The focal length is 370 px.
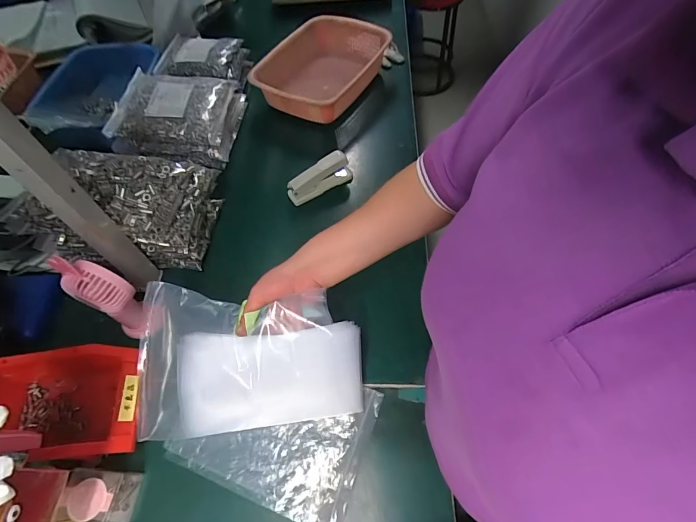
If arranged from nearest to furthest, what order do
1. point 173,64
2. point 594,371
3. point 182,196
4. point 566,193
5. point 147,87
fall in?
1. point 594,371
2. point 566,193
3. point 182,196
4. point 147,87
5. point 173,64

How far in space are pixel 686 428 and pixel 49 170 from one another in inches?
21.57

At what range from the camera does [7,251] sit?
65.6 cm

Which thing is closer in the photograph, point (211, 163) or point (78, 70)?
point (211, 163)

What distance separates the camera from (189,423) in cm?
44.8

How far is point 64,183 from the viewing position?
416 mm

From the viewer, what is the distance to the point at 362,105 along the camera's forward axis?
82.5 cm

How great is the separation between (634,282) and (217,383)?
418 mm

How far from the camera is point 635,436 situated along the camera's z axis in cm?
16.0

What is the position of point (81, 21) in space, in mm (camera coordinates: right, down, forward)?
(-776, -697, 1071)

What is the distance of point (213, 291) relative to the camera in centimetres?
83.4

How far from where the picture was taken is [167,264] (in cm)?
60.1

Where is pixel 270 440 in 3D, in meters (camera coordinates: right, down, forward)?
(-0.099, 0.229, 0.469)

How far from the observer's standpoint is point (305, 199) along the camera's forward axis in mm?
675

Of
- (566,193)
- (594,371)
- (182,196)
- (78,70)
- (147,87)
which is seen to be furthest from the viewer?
(78,70)

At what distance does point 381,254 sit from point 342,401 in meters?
0.191

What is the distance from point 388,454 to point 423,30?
7.945 feet

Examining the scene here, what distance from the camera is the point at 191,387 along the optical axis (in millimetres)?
441

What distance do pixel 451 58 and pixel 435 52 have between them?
12.90 inches

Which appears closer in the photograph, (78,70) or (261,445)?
(261,445)

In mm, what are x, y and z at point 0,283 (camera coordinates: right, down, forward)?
(-550, 35, 583)

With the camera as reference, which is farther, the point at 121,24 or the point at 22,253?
the point at 121,24

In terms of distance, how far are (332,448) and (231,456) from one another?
0.420 ft
